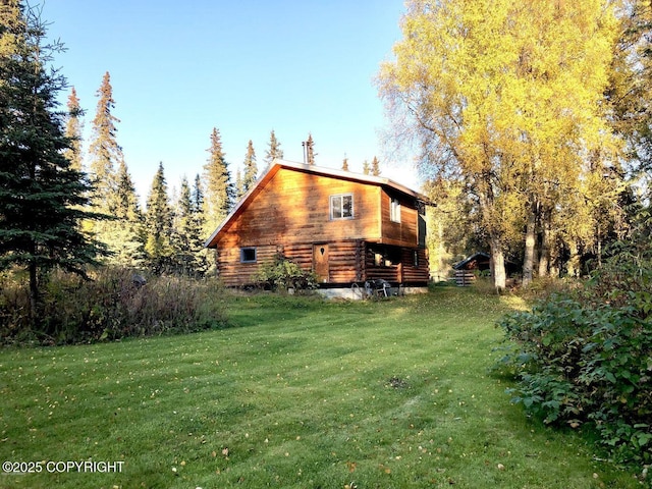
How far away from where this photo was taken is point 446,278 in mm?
55906

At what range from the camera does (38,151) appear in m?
9.82

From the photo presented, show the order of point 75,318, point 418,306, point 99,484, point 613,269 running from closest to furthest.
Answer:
point 99,484
point 613,269
point 75,318
point 418,306

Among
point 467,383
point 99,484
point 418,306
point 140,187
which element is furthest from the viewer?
point 140,187

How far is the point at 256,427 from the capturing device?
452 centimetres

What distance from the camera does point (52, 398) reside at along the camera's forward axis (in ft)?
17.6

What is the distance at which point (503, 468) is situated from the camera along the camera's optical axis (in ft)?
11.8

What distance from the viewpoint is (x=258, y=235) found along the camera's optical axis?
2427 cm

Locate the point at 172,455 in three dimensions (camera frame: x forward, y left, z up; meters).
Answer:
(3.90, 1.45, -1.99)

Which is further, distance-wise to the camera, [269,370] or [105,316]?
[105,316]

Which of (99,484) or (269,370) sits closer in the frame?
(99,484)

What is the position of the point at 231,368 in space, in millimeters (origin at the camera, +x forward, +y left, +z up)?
(7008, 1595, -2096)

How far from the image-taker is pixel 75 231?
33.4ft

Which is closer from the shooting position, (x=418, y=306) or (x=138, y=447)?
(x=138, y=447)

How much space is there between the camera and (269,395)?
5.53m

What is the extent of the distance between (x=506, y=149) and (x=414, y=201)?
8.66 meters

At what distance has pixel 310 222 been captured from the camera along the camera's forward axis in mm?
22656

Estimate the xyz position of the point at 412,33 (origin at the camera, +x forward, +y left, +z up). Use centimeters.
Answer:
(2058, -428, 1051)

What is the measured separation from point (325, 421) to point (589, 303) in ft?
11.5

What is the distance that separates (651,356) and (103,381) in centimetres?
669

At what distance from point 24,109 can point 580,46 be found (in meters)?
20.6

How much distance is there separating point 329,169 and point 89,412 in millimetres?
17773

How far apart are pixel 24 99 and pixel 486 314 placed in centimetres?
1480
